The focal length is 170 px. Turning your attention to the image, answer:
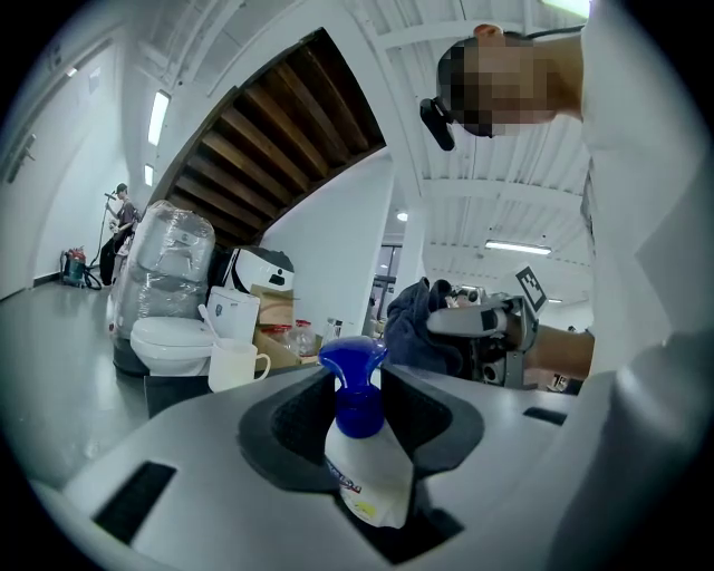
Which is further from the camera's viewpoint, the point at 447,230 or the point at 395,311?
the point at 447,230

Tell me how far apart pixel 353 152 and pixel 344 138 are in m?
0.19

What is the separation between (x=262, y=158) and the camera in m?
1.29

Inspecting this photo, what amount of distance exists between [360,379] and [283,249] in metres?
2.02

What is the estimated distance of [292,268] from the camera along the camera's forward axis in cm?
156.1

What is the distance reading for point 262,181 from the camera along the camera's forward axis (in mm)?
1450

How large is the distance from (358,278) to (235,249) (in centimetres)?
110.1

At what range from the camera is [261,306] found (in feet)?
3.32

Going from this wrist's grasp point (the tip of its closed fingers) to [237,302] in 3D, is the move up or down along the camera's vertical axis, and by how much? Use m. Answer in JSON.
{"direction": "down", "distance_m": 0.049}

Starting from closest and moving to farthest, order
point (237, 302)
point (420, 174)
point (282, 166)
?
point (237, 302)
point (282, 166)
point (420, 174)

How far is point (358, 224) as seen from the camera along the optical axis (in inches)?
59.48

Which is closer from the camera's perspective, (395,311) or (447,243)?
(395,311)

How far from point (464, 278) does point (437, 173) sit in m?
3.65

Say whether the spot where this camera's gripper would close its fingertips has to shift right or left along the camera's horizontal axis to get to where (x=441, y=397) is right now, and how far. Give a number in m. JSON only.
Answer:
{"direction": "right", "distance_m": 0.028}

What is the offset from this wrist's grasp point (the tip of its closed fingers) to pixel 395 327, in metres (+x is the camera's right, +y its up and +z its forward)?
(0.027, 0.014, 0.041)

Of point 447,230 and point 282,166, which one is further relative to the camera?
point 447,230

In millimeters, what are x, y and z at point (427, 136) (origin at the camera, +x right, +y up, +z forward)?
(723, 1528, 1327)

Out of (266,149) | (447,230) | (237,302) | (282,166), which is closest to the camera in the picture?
(237,302)

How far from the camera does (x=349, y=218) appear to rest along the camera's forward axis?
61.95 inches

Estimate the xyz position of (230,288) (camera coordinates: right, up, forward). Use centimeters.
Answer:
(-99.4, -2.9, 113.6)

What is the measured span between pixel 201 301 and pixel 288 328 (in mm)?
660

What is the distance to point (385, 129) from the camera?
1.18 meters

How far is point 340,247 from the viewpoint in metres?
1.52

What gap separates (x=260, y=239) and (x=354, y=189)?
57.14 inches

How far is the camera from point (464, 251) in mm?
3356

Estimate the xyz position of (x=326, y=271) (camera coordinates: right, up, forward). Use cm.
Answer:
(-28.6, 12.0, 152.4)

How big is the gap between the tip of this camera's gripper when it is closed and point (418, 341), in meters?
0.05
